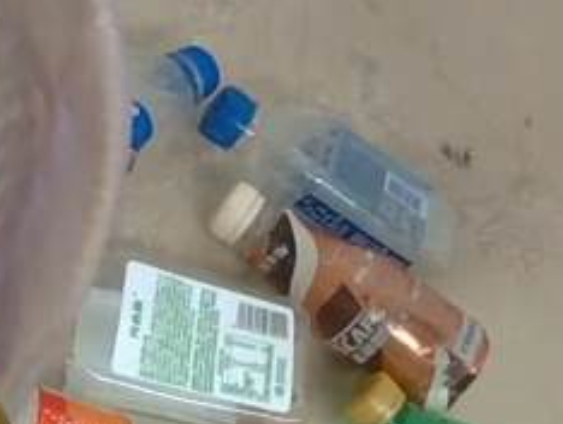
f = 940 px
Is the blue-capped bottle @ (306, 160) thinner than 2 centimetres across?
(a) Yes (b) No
b

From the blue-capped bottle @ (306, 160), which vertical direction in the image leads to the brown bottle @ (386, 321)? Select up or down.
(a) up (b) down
b

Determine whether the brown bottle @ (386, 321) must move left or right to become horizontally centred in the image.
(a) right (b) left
b

